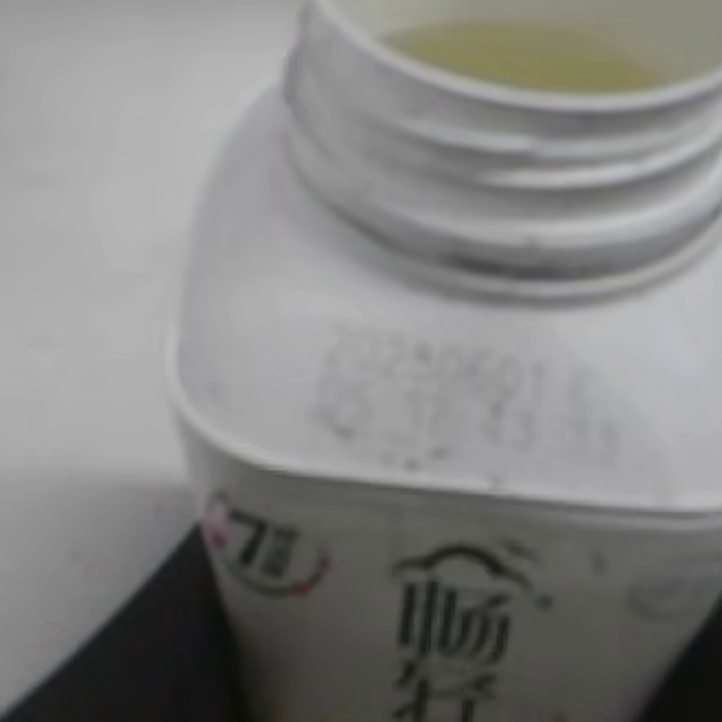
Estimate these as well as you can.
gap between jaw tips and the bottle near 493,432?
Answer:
4.7 centimetres
